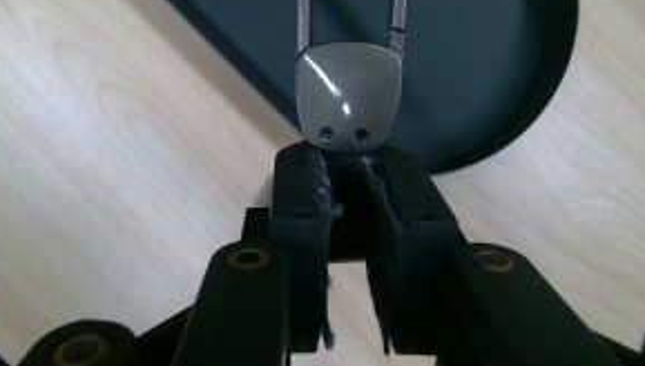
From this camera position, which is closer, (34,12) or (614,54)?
(34,12)

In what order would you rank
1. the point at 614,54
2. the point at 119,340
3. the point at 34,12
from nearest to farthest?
1. the point at 119,340
2. the point at 34,12
3. the point at 614,54

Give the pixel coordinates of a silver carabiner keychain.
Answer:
[349,68]

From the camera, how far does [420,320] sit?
0.271ft

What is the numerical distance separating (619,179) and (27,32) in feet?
1.05

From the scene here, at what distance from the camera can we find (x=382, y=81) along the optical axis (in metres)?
0.10

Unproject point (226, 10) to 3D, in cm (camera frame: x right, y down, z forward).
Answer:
(-4.9, -8.7, 24.0)

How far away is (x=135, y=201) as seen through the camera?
248 millimetres

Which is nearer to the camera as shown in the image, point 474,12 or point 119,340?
point 119,340

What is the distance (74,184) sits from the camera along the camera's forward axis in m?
0.24

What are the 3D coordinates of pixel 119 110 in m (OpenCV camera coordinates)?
(-0.104, -0.037, 0.242)

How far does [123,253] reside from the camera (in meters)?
0.25

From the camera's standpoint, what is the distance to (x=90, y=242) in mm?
248

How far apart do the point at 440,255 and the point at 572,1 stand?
198 millimetres

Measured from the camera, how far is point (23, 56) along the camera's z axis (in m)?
0.23

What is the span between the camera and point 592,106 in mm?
264

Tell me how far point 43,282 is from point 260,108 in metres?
0.14

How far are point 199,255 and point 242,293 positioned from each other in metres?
0.20
